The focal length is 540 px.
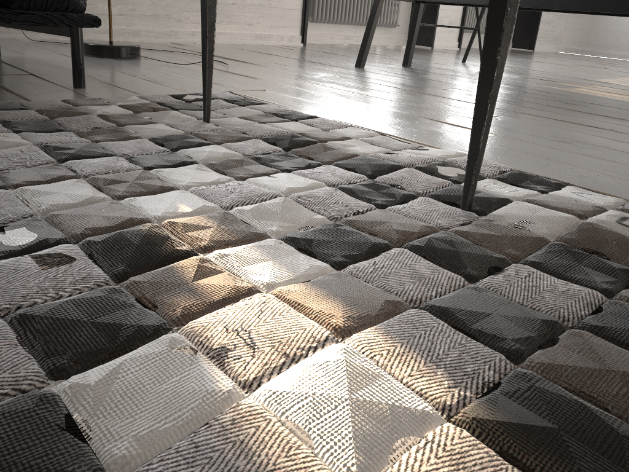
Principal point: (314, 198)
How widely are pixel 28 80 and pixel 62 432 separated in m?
1.63

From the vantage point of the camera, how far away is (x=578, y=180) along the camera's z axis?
43.2 inches

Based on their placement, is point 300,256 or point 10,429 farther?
point 300,256

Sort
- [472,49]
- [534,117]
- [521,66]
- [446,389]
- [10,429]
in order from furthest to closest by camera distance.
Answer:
[472,49] > [521,66] > [534,117] > [446,389] > [10,429]

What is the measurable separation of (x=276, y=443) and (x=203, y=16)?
104 cm

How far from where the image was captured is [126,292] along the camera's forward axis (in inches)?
20.2

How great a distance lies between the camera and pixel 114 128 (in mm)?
1141

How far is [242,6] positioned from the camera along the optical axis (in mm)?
3870

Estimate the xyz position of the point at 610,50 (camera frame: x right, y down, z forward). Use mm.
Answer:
(3946, -1980, 7236)

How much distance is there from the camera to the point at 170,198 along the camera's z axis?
2.48 ft

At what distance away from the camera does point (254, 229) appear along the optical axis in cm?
68

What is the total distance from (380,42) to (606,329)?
521 centimetres

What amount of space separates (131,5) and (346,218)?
10.1ft

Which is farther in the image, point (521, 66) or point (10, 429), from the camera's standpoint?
point (521, 66)

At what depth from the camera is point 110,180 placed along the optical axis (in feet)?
2.66

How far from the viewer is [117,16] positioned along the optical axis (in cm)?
328

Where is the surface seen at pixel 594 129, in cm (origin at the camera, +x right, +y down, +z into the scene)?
(88, -22, 172)

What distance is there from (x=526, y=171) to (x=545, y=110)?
1017mm

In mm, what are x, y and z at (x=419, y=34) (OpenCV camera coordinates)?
(1080, -1692, 5604)

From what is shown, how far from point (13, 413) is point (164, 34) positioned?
136 inches

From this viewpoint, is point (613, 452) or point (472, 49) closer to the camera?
point (613, 452)

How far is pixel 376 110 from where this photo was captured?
1717 mm

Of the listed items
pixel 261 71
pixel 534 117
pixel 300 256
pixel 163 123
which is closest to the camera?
pixel 300 256
